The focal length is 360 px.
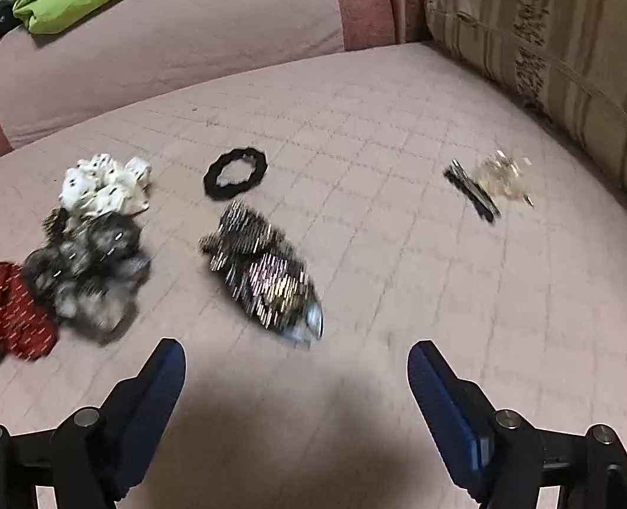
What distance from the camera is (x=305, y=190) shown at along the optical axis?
0.287m

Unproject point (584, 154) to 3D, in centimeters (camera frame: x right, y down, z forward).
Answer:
(28.7, -10.3, 29.3)

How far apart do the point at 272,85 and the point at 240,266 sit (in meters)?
0.333

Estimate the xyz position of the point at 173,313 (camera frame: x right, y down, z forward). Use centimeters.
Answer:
(-9.1, 3.9, 22.4)

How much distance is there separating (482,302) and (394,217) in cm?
9.1

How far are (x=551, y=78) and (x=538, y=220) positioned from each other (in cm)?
19.1

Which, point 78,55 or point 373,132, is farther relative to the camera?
point 78,55

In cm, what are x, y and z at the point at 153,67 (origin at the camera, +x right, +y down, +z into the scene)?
(-24.7, -29.3, 47.3)

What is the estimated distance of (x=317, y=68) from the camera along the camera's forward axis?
46.4cm

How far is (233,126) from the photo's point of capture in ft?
1.205

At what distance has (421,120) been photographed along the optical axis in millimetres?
346

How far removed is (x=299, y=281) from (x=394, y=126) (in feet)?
0.735

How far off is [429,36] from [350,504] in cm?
66.7

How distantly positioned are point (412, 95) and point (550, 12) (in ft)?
0.655

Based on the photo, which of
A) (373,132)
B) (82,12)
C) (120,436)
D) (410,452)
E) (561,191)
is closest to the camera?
(120,436)

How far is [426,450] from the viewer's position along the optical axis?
14.9 cm

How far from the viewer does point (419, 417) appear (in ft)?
0.531

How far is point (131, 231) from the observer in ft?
0.722

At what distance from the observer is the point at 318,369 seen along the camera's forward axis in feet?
0.621

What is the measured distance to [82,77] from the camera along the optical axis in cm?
44.6

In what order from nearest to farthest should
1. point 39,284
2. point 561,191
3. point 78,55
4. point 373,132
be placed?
point 39,284 → point 561,191 → point 373,132 → point 78,55

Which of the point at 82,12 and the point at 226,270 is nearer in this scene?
the point at 226,270
